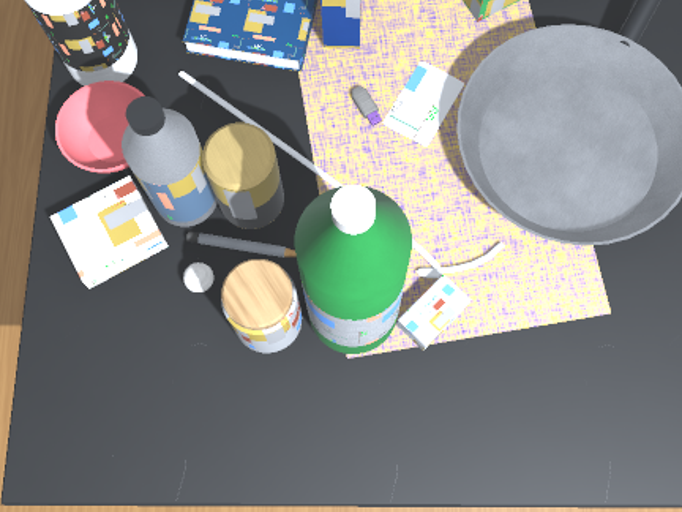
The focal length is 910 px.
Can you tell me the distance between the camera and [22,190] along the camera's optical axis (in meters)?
1.694

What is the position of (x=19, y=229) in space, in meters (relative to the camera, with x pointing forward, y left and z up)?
(1.673, 0.585, 0.048)

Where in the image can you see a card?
(423, 103)

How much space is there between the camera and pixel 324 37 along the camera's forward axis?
0.963m

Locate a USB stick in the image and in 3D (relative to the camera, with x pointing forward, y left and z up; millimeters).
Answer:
[367,105], at (955, -27, 158)

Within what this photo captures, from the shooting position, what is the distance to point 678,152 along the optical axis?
3.011 ft

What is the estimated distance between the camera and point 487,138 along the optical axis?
0.949 meters

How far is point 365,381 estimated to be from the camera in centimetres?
88.6

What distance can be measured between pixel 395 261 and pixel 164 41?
0.466 metres

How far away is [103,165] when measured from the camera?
0.941m

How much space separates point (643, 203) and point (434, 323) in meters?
0.252

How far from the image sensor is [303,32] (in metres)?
0.964

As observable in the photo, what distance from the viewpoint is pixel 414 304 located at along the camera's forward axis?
0.877 m

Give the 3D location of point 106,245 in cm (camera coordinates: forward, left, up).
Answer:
(90.0, 23.0, 1.0)
